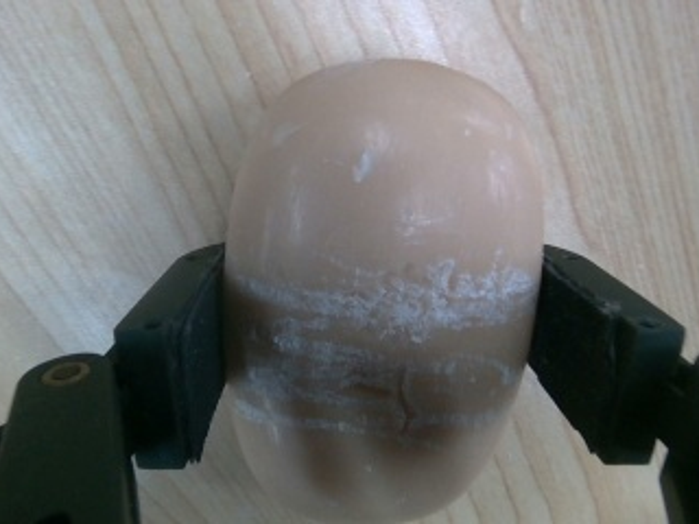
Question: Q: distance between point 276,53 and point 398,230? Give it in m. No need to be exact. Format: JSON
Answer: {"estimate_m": 0.05}

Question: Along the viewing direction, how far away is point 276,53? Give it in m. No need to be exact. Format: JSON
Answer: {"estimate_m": 0.09}

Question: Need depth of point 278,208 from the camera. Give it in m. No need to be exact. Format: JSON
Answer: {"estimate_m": 0.07}

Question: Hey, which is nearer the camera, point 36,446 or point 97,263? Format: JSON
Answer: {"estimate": "point 36,446"}

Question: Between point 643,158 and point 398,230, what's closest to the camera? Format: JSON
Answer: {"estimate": "point 398,230"}

